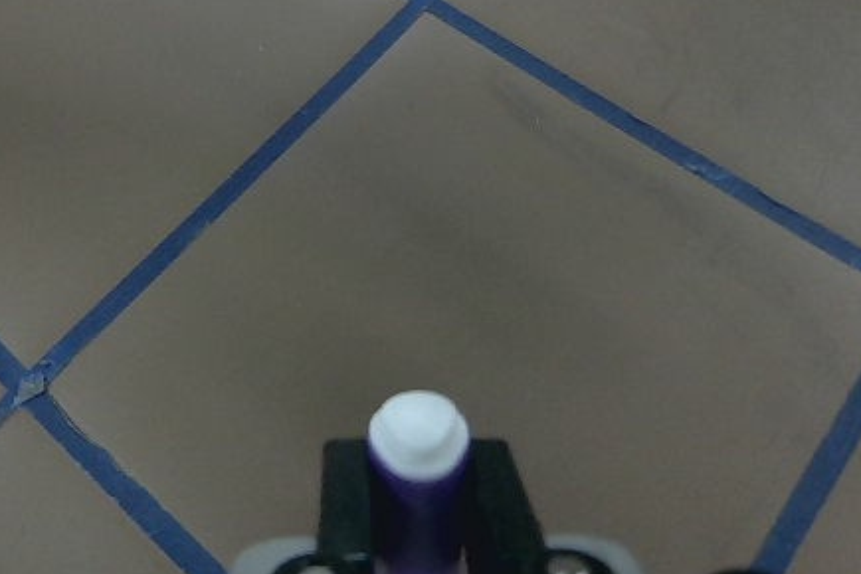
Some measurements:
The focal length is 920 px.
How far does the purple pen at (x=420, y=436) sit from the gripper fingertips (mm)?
22 mm.

